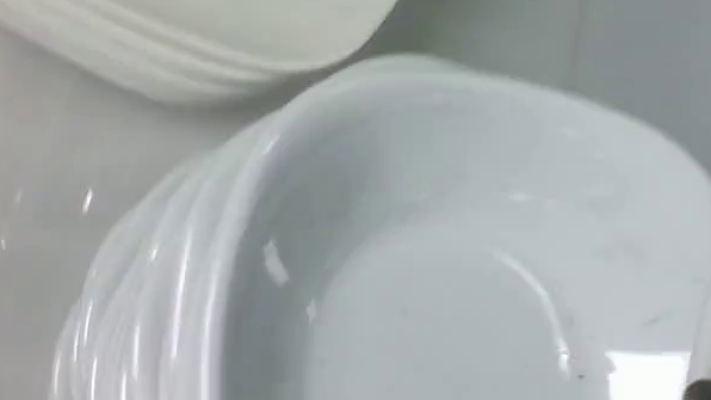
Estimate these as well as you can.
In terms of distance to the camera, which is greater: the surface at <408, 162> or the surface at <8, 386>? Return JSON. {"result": "surface at <8, 386>"}
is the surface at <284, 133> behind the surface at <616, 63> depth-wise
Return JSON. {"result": false}
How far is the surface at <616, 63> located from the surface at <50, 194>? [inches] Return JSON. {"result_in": 7.8}
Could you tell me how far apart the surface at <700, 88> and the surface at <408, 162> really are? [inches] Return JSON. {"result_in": 6.4}
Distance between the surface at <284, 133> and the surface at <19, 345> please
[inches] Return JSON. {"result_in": 6.0}
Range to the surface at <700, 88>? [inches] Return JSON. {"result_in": 13.3}
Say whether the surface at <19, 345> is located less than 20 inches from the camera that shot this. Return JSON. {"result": true}
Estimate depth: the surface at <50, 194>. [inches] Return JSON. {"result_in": 12.6}
